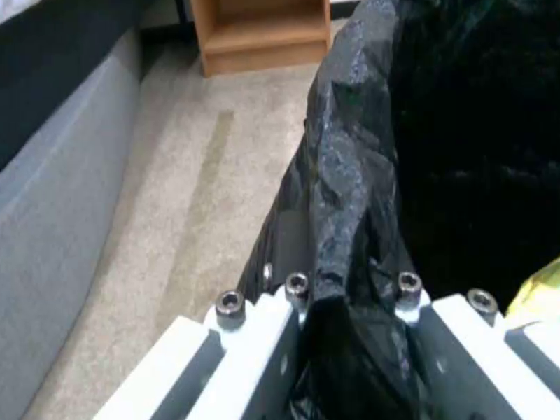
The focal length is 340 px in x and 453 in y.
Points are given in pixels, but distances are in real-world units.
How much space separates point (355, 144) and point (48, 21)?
0.607 meters

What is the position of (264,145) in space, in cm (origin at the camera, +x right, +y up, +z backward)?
(-3.4, 11.2, -79.0)

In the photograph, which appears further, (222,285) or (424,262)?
(222,285)

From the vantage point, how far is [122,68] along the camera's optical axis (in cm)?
85.5

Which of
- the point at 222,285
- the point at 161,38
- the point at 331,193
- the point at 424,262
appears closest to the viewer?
the point at 331,193

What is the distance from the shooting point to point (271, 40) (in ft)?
3.374

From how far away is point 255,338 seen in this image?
79 mm

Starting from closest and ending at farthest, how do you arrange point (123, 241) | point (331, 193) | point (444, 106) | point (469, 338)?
point (469, 338) → point (331, 193) → point (444, 106) → point (123, 241)

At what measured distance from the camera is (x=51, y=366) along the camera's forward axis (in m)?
0.483

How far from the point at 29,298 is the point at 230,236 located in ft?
0.945

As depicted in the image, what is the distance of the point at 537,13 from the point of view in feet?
0.493

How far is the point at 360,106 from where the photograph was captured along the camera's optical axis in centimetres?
11.3

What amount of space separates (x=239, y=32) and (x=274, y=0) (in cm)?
24.1

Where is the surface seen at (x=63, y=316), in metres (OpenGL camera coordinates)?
(-0.309, -0.114, -0.504)

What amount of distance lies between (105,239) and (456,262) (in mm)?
597

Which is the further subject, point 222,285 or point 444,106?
point 222,285

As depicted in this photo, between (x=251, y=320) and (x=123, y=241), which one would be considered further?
(x=123, y=241)

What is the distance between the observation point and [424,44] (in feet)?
0.501

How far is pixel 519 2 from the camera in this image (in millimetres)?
149

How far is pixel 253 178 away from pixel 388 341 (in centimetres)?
64.4

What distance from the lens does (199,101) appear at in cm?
97.8

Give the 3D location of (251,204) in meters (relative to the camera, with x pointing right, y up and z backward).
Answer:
(-0.054, 0.008, -0.664)

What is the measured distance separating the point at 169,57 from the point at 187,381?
1288mm
